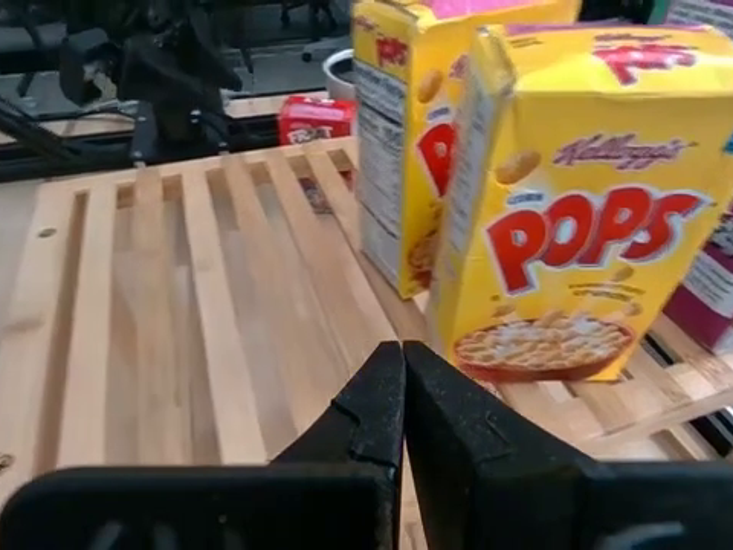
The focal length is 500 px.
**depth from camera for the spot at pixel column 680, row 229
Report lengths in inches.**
5.8

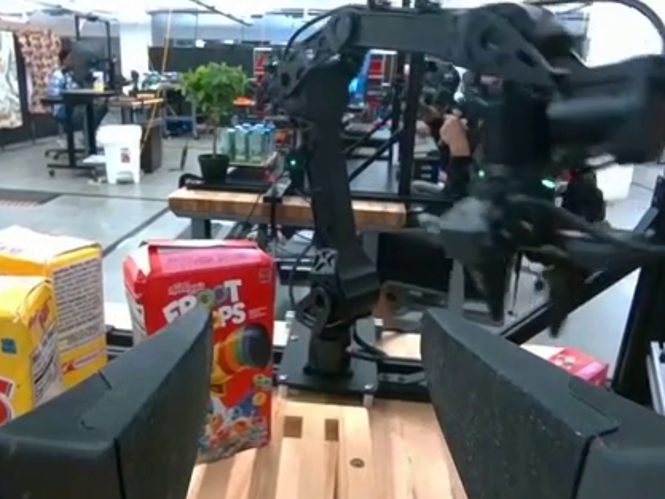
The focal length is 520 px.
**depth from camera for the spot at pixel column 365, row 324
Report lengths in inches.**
31.2

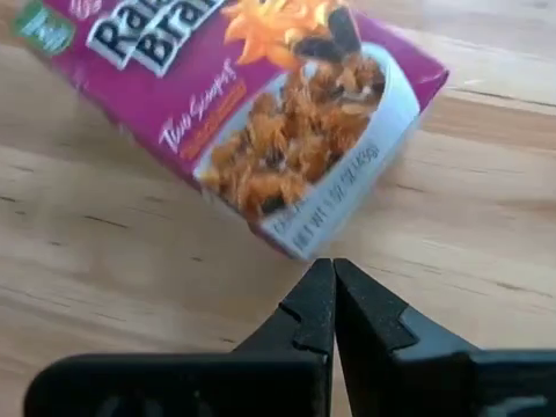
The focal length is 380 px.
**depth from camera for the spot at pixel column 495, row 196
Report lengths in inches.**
5.7

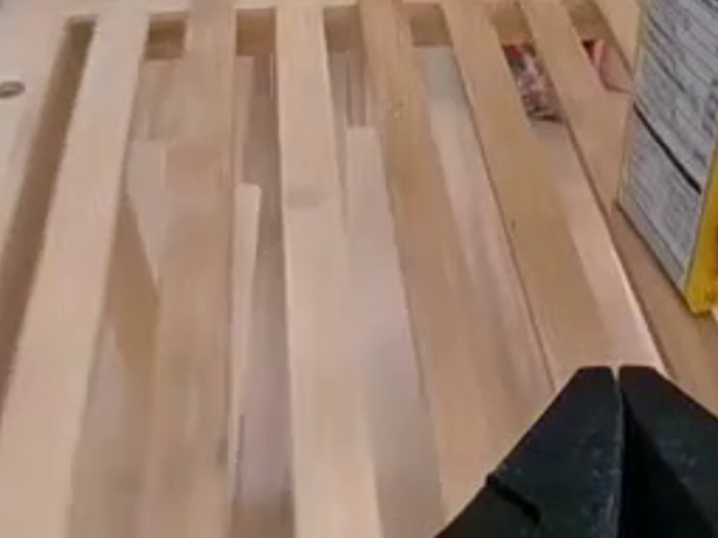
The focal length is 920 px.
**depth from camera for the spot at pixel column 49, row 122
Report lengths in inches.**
10.7

